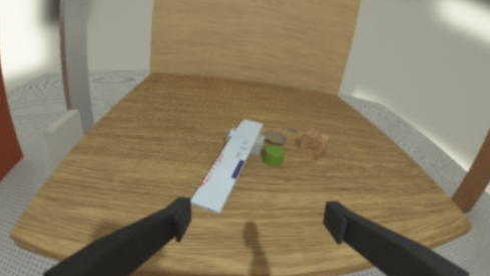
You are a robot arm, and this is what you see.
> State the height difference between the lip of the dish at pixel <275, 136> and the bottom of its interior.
0.9 centimetres
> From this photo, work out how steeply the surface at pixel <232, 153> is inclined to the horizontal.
8°
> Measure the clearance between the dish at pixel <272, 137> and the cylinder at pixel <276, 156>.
3.8 centimetres
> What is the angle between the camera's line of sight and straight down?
62°
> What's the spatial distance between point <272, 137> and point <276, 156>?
11.9 centimetres
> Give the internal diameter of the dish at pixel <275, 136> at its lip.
5.2 centimetres
